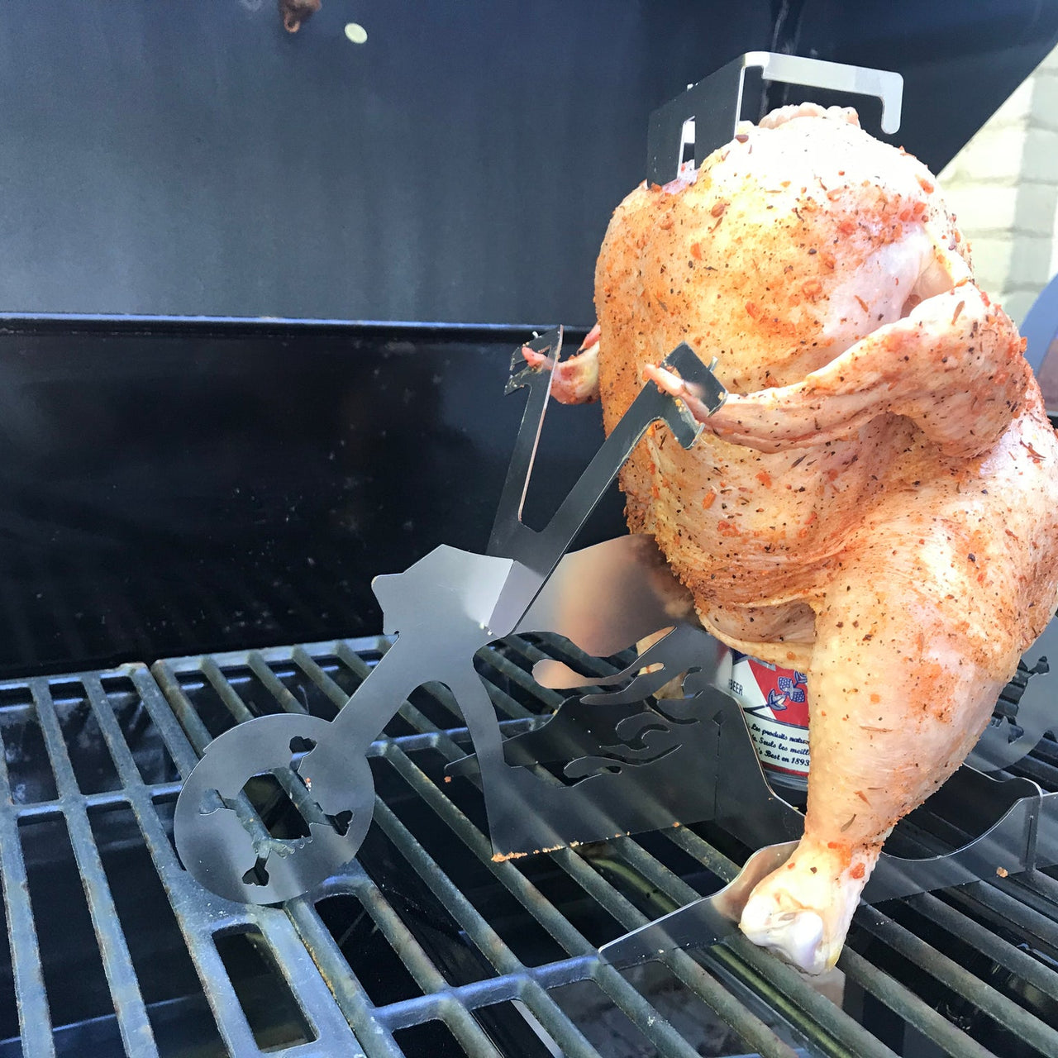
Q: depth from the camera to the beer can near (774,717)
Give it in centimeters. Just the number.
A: 66.9
